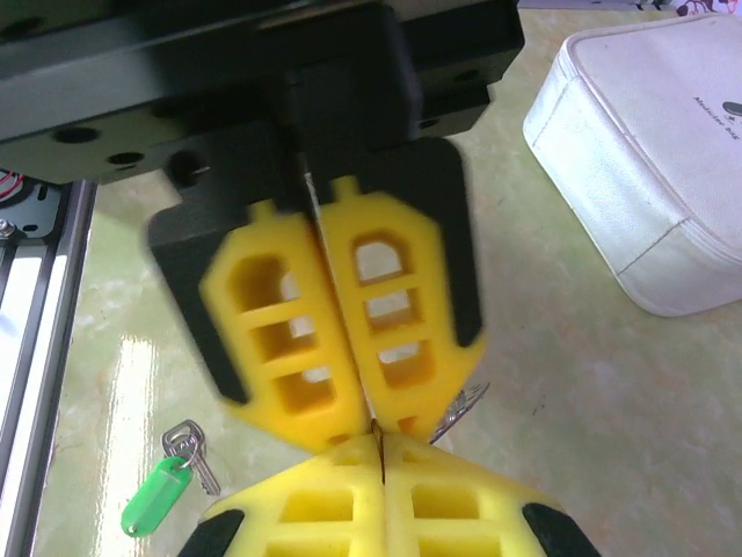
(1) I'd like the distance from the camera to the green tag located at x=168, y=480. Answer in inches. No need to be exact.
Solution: 11
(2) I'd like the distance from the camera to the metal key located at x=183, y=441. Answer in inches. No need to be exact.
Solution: 12
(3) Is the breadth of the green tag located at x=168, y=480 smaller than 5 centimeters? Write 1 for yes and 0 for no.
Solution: 1
